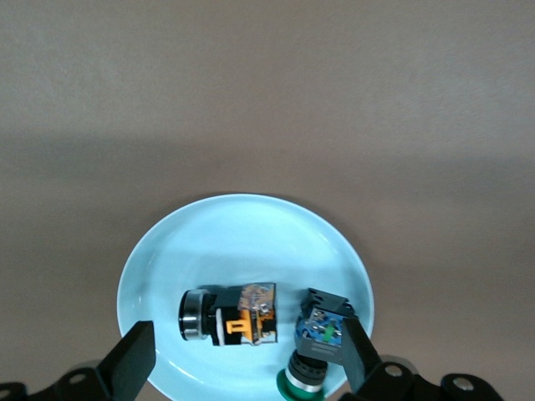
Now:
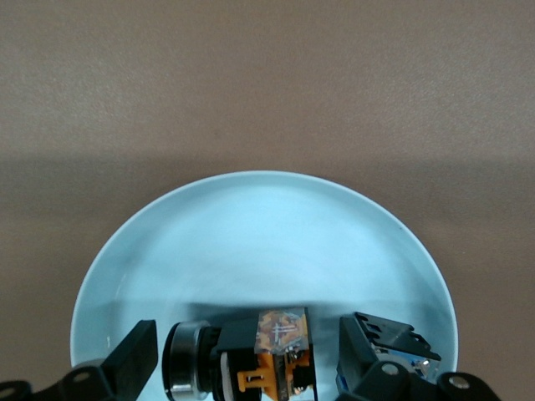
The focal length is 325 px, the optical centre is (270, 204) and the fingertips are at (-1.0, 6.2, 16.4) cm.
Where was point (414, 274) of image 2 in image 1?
[348, 265]
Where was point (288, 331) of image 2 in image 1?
[261, 297]
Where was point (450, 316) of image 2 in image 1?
[368, 293]
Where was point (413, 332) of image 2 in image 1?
[346, 303]
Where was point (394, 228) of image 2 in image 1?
[334, 236]
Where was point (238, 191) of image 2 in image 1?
[232, 205]
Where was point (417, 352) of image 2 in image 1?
[345, 314]
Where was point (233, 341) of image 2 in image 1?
[224, 302]
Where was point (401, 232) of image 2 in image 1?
[338, 239]
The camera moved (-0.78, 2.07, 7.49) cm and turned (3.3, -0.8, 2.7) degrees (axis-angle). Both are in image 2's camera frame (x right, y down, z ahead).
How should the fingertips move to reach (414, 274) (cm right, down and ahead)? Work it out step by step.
In image 1: (348, 265)
Lens distortion: small
Without the rotation = (348, 265) rotated by (-3.3, 0.8, -2.7) degrees = (357, 281)
Parallax in x = 357 - 414 = -57 px
Pixels from centre = 357 - 270 = 87 px
Depth = (focal length * move right - pixels from centre * move ahead) / parallax = (325 * (-0.78) - 87 * 7.49) / (-57) = (-253.5 - 651.63) / (-57) = -905.13 / (-57) = 15.9 cm
Right of the camera = (x - centre x) * depth / focal length = (414 - 270) * 15.9 / 325 = 7.0 cm
Down from the camera = (y - centre y) * depth / focal length = (274 - 204) * 15.9 / 325 = 3.4 cm
From the fingertips = (right, down, depth) - fingertips = (7.0, 3.4, 15.9) - (-1.0, 6.2, 16.4) = (8.0, -2.8, -0.5) cm
Between the fingers? no
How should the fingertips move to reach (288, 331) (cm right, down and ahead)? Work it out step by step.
In image 1: (261, 297)
Lens distortion: small
Without the rotation = (261, 297) rotated by (-3.3, 0.8, -2.7) degrees = (270, 318)
Parallax in x = 270 - 288 = -18 px
Pixels from centre = 270 - 270 = 0 px
Depth = (focal length * move right - pixels from centre * move ahead) / parallax = (325 * (-0.78) - 0 * 7.49) / (-18) = (-253.5 - 0) / (-18) = -253.5 / (-18) = 14.1 cm
Right of the camera = (x - centre x) * depth / focal length = (288 - 270) * 14.1 / 325 = 0.8 cm
Down from the camera = (y - centre y) * depth / focal length = (331 - 204) * 14.1 / 325 = 5.5 cm
From the fingertips = (right, down, depth) - fingertips = (0.8, 5.5, 14.1) - (-1.0, 6.2, 16.4) = (1.8, -0.7, -2.3) cm
Between the fingers? yes
